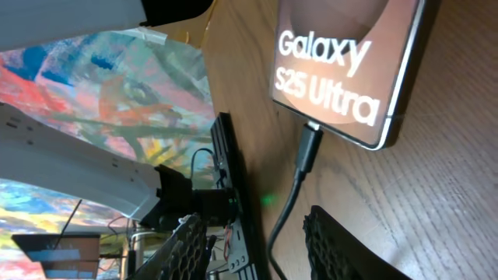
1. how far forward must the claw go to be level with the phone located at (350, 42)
2.9 centimeters from the fingertips.
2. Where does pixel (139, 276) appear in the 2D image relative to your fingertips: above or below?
In the 2D image, pixel (139, 276) is below the fingertips.
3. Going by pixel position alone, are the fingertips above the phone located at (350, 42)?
No.
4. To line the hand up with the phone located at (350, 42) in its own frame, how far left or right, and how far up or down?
Go 3.9 centimeters to the right and 6.5 centimeters up.
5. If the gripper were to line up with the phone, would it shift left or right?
The answer is right.
